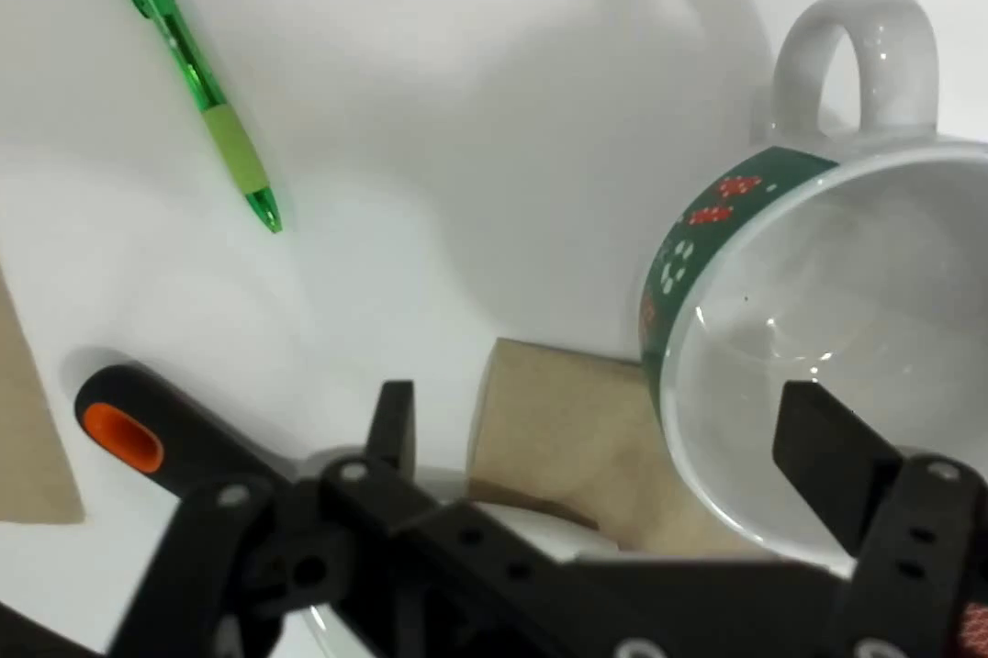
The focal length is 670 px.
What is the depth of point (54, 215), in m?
0.258
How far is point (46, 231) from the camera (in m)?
0.261
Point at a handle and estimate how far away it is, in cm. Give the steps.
Pixel: (145, 422)
Edges: (152, 479), (201, 408)
Size in the image = √((201 − 152)² + (479 − 408)²) = 86 px
Real size ≈ 3.3 cm
Depth = focal length × real size ÷ size in the image = 670 × 3.3 ÷ 86 = 25.7 cm
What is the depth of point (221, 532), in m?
0.097
